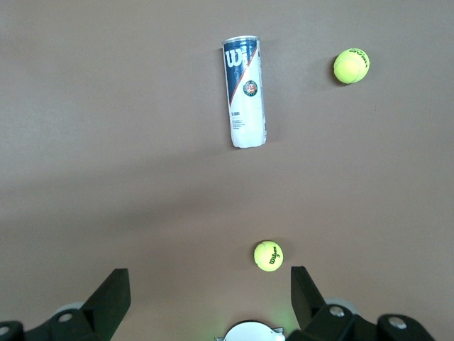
* **the can @ <245, 91> from gripper fingertips:** 425 millimeters
